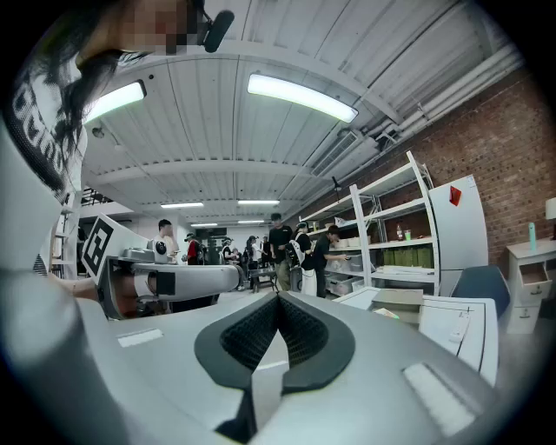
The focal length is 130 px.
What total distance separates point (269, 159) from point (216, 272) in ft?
8.935

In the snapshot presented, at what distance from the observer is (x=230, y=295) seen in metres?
2.935

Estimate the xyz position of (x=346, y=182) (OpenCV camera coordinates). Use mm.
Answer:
(1592, -1013, 2778)

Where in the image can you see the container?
(405, 297)

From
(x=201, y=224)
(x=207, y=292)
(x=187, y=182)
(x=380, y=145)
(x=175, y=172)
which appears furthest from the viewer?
(x=201, y=224)

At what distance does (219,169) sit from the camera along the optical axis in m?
2.337

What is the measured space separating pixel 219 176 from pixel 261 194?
1.541 meters

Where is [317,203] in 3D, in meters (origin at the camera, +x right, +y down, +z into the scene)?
(1.232, -0.674, 3.947)

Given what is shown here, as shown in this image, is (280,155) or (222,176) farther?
(222,176)

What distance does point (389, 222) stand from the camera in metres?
1.856

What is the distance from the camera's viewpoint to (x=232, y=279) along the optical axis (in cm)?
13.0

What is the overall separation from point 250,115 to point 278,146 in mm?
783

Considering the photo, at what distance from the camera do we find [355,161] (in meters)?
2.128

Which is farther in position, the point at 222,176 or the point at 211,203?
the point at 211,203

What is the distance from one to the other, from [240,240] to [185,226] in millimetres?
2422

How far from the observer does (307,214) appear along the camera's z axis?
4532mm

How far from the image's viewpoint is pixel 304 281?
1971 mm

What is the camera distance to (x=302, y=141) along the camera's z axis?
203.1 centimetres
